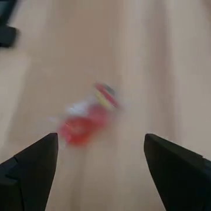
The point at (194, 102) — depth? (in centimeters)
16.4 centimeters
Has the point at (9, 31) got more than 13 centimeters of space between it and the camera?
yes
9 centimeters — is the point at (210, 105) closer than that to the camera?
no
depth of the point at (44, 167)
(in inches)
3.0 inches
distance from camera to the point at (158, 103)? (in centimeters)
16.4 centimeters
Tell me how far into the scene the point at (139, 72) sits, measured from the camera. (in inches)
7.1 inches
